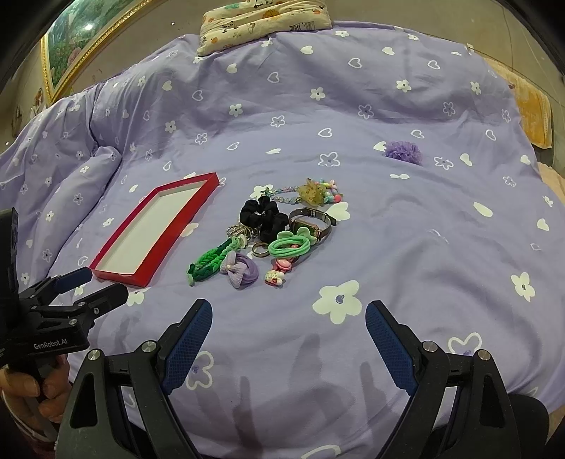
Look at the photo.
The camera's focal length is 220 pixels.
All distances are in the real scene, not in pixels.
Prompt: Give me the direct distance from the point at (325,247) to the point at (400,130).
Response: Looks like 42.5 centimetres.

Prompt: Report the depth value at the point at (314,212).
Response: Roughly 30.1 centimetres.

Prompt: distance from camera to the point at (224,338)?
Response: Maybe 17.6 centimetres.

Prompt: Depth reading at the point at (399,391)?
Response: 11.9 centimetres or so.

